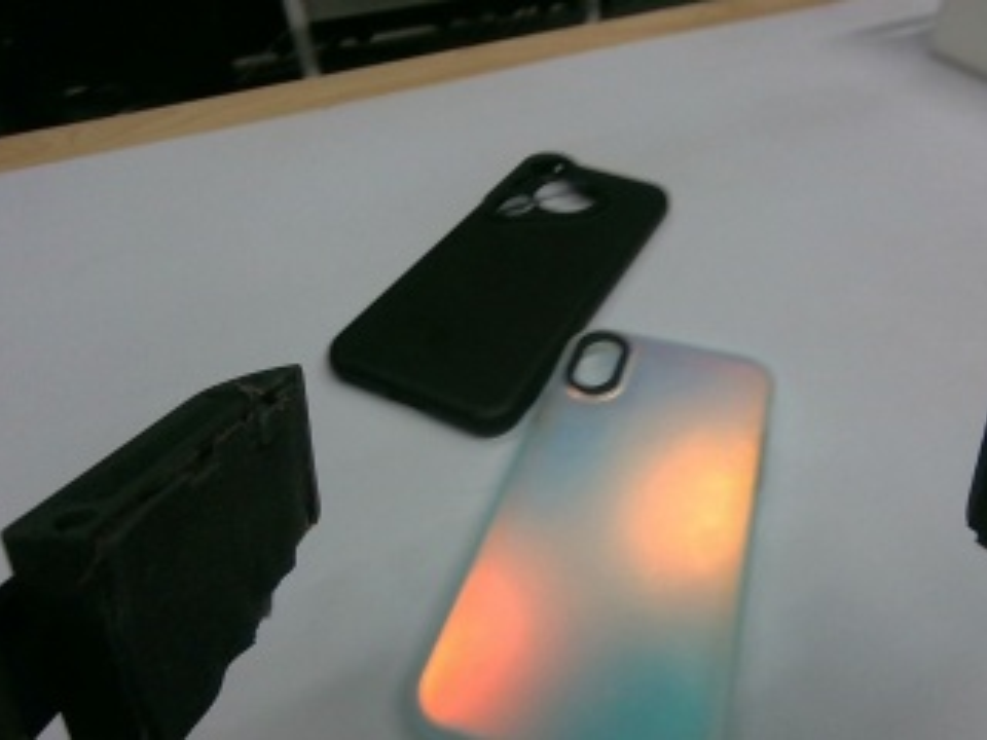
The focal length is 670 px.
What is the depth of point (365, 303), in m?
0.27
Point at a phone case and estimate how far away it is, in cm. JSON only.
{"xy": [581, 652], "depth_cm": 17.5}
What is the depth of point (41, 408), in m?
0.23
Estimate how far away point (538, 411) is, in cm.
23.2
